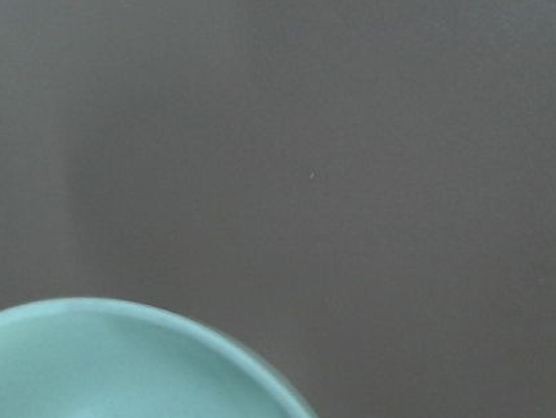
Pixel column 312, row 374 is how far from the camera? That's 294 millimeters.
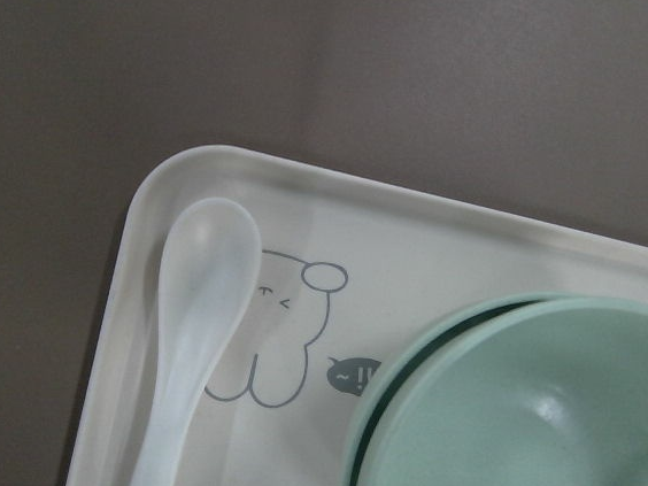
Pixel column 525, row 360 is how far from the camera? That's 191 millimeters.
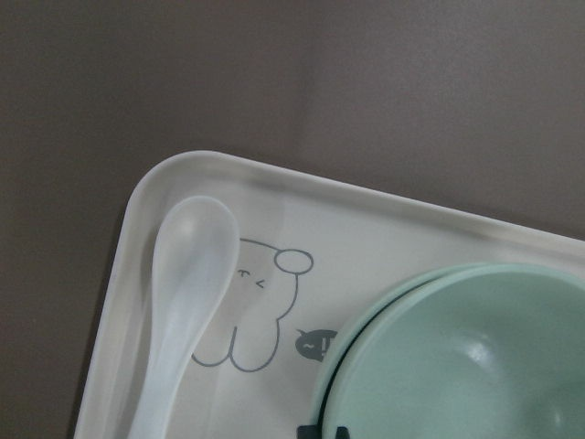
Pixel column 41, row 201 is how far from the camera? That's 194 millimeters.
